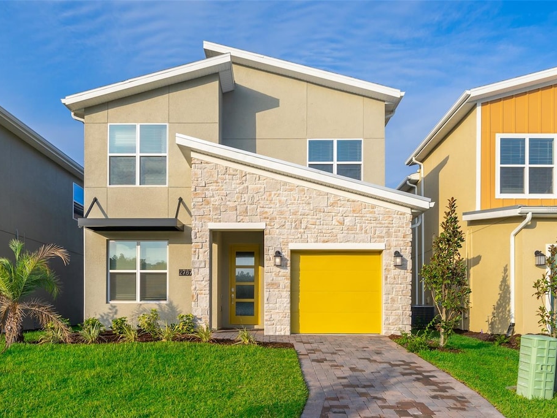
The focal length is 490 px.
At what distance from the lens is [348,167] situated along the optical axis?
14.8 meters

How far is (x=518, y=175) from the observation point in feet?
45.4

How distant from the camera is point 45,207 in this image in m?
17.8

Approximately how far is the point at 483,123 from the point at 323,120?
178 inches

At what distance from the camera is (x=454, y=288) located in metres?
11.9

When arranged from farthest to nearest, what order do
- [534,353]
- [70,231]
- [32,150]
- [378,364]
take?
[70,231] → [32,150] → [378,364] → [534,353]

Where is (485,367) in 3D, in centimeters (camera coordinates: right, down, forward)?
(380, 292, 913)

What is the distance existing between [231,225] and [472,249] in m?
7.17

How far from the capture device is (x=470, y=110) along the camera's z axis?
569 inches

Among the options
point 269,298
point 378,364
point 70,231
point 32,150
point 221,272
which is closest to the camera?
point 378,364

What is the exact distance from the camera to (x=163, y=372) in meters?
8.20

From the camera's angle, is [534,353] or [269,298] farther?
[269,298]

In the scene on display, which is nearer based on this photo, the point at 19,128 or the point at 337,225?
the point at 337,225

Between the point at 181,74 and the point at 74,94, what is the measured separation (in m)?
2.96

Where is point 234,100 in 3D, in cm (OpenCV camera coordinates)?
(-133, -331, 1502)

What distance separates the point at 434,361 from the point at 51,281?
8.68 metres

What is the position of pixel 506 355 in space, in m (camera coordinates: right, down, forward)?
(4.69, 3.02, 10.21)

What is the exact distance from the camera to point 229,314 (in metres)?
14.3

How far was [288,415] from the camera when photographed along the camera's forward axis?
6.26m

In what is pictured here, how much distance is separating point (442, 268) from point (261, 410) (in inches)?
234

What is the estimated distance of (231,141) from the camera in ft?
48.9

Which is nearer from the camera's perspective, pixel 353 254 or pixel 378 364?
pixel 378 364

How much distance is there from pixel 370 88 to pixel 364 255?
526cm
